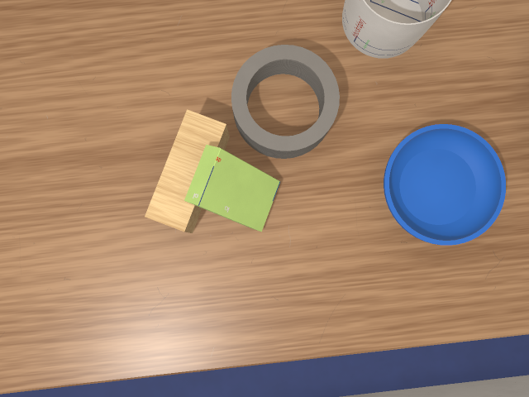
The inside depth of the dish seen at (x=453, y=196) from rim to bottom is 2.4 centimetres.
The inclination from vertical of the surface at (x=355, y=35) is 3°.
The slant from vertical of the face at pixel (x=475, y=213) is 54°.
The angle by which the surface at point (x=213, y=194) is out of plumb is 39°.
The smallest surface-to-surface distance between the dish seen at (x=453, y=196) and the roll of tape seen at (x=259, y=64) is 6.7 centimetres.
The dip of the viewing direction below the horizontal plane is 85°.
